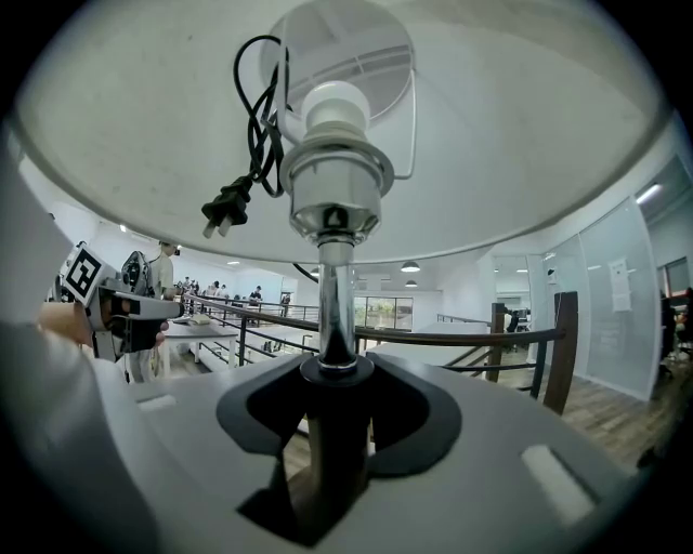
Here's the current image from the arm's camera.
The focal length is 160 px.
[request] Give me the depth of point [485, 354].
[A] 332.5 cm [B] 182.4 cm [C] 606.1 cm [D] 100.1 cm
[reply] B
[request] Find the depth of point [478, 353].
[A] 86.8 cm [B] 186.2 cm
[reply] B
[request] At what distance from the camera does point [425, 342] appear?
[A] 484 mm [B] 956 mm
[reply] B
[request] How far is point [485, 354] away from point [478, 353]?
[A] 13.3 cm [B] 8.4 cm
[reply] A
